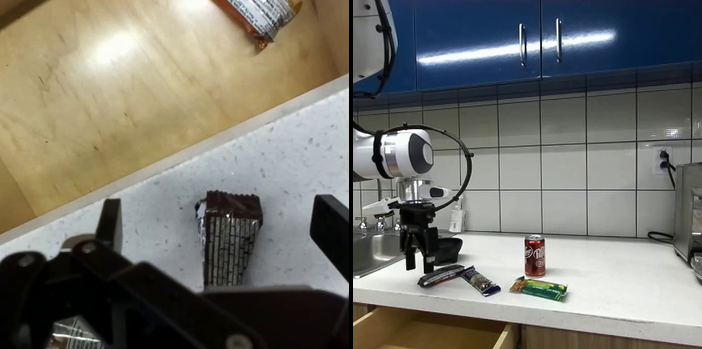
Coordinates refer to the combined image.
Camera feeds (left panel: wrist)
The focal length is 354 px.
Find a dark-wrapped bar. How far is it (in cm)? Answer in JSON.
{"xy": [231, 242], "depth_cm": 18.4}
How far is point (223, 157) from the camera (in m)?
0.20
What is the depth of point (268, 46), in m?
0.32
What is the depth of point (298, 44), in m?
0.32
